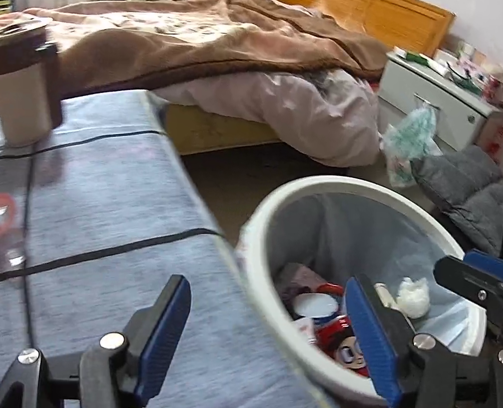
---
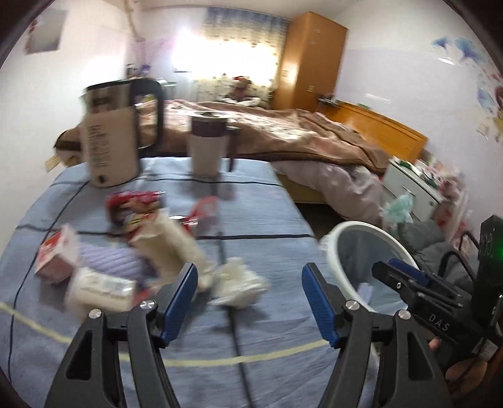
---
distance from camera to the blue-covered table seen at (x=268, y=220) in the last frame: 0.324 m
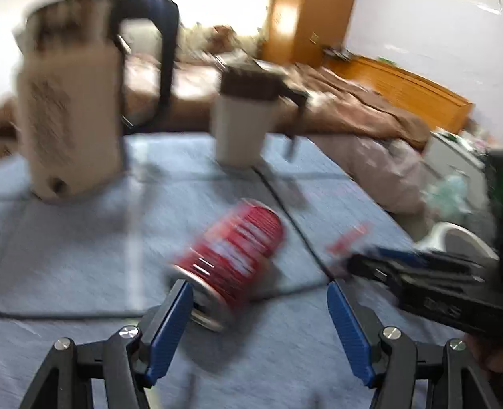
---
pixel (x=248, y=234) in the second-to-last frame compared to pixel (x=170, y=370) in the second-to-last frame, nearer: pixel (x=170, y=370) in the second-to-last frame
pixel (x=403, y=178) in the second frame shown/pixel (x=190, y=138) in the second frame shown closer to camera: pixel (x=190, y=138) in the second frame shown
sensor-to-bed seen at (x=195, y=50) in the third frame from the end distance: 0.690 m
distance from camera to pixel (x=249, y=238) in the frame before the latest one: 0.284 m
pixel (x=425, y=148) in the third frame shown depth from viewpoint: 1.005 m
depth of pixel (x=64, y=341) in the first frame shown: 0.152 m
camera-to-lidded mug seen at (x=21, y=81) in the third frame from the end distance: 0.239 m
